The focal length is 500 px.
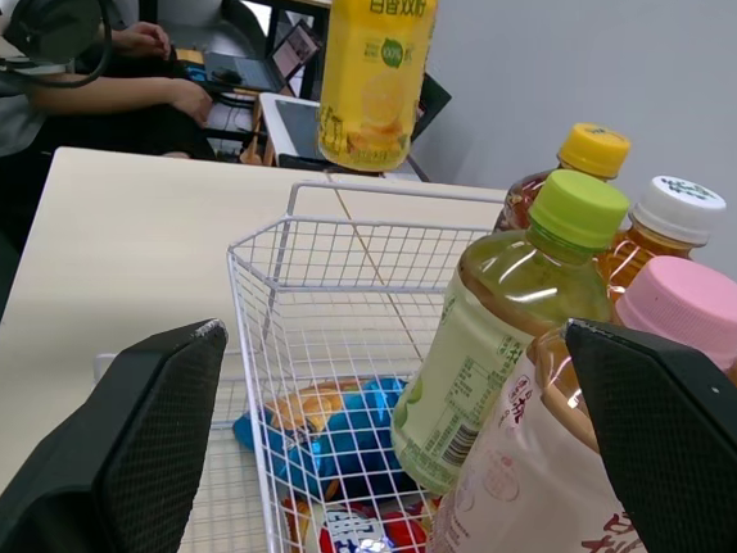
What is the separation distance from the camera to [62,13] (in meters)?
0.298

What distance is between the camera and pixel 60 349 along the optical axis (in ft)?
1.327

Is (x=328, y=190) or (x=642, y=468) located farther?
(x=328, y=190)

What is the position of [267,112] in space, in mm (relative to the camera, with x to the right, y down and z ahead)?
(-237, -387, 1191)

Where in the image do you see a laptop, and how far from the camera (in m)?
[245, 72], 1.571 m

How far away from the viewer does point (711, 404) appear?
2.59 inches

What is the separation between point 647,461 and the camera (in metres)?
0.075

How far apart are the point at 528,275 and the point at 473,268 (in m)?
0.022

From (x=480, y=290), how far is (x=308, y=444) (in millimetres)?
159

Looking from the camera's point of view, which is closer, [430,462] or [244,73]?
[430,462]

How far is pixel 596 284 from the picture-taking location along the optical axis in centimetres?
18.5

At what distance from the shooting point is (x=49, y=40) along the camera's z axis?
30.3 cm

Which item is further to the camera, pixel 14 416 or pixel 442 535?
pixel 14 416

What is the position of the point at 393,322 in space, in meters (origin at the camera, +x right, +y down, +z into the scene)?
(0.027, 0.050, 0.535)

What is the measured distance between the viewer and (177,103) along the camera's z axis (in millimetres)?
1128

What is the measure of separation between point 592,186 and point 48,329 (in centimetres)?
43.1

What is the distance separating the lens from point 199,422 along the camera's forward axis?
0.085 meters
